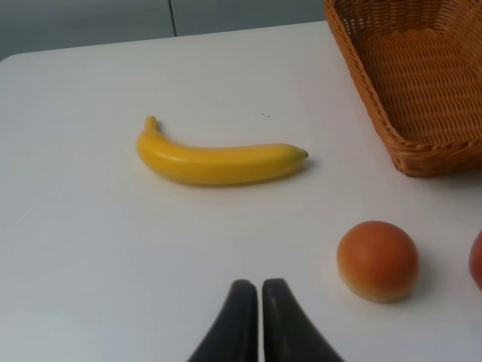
Of the banana @ [218, 160] and the fruit @ [376, 259], the one with less distance to the fingertips is the fruit.
